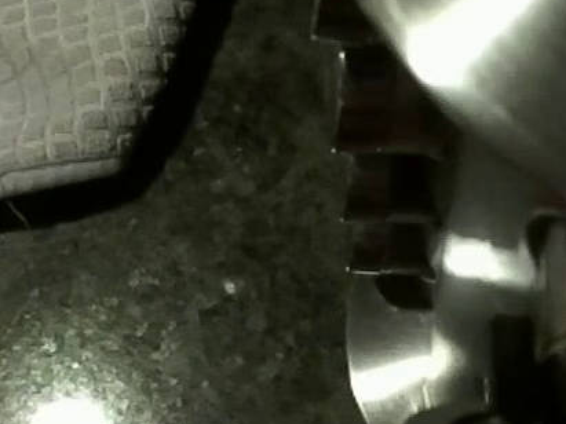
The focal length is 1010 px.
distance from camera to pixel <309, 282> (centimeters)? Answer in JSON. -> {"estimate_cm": 46.9}
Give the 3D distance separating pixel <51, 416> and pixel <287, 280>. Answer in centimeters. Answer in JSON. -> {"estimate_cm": 11.7}
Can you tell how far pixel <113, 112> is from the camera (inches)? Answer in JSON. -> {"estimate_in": 18.6}
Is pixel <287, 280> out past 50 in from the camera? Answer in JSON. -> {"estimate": false}
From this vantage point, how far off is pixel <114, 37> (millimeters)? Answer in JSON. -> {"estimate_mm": 487}
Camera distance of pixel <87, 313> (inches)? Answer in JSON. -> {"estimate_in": 18.8}
